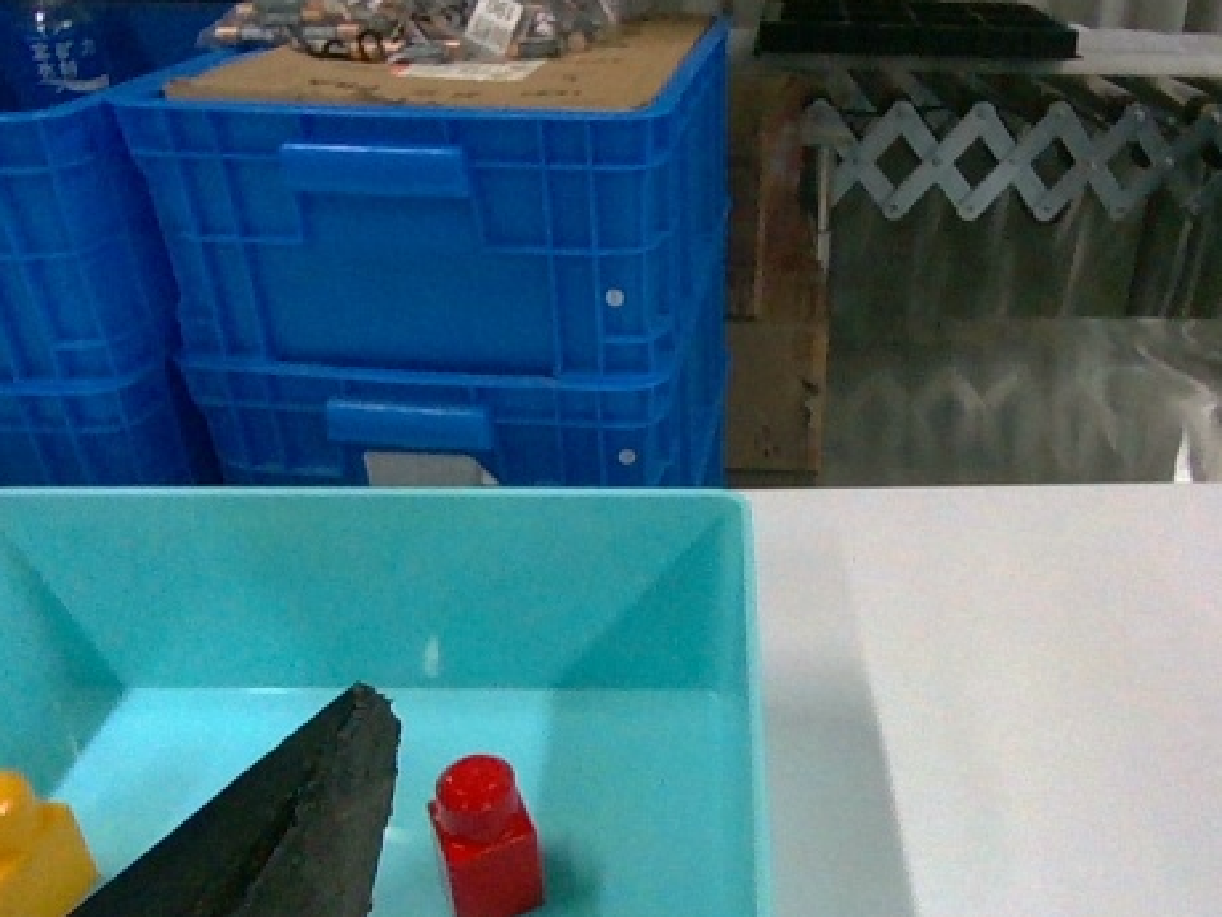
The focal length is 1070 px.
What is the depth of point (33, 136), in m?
0.57
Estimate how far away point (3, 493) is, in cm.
42.7
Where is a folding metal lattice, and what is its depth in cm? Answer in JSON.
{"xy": [1034, 158], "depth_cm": 151.6}
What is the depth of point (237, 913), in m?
0.07
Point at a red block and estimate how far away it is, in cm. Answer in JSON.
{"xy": [482, 849], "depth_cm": 35.4}
